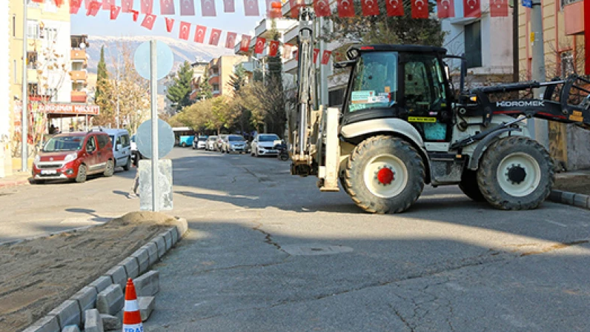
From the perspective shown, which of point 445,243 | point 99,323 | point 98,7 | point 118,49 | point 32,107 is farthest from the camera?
point 118,49

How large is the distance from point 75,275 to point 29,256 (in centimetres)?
176

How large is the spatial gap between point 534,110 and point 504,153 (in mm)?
1366

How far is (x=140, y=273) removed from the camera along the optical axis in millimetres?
7843

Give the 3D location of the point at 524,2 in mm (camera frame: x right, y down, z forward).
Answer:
(5567, -3977, 17408)

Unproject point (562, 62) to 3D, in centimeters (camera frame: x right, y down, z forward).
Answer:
(1052, -407, 2829)

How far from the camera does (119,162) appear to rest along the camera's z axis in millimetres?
31814

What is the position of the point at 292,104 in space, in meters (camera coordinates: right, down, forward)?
(-0.06, -1.33, 15.30)

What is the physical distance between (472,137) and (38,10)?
175 feet

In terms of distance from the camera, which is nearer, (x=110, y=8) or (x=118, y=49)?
(x=110, y=8)

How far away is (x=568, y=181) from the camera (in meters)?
16.7

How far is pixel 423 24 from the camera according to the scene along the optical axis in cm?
3925

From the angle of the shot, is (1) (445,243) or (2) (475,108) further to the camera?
(2) (475,108)

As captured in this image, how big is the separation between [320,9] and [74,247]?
14714 millimetres

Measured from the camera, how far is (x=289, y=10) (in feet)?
82.5

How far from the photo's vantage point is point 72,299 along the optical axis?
5796 mm

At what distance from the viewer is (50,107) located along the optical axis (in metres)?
47.5

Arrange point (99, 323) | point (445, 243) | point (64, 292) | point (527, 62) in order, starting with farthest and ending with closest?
point (527, 62) → point (445, 243) → point (64, 292) → point (99, 323)

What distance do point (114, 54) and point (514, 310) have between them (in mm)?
71392

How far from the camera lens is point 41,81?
166 feet

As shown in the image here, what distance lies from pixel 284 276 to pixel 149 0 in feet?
52.0

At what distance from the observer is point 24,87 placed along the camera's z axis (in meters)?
31.6

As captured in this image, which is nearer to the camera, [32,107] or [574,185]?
[574,185]
